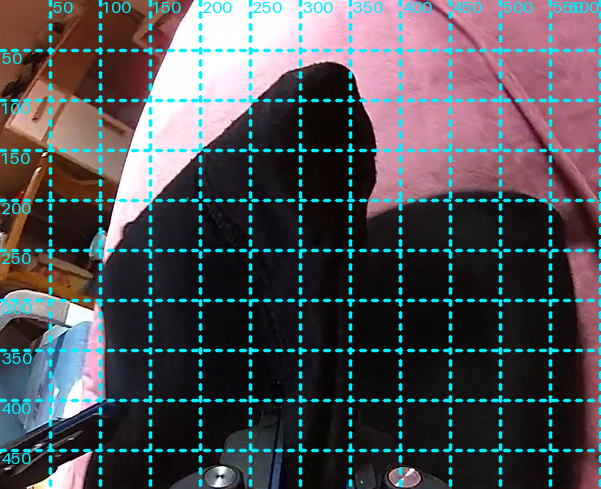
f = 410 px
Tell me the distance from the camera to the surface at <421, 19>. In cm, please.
26.1

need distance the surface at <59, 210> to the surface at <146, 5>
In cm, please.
108.8

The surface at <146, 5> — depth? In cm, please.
168.3

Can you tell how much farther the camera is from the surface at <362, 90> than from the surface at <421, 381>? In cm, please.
11.3

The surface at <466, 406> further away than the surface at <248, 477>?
yep

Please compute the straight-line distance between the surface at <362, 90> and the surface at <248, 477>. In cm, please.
25.5

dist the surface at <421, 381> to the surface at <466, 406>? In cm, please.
2.4

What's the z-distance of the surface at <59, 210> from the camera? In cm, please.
146.3

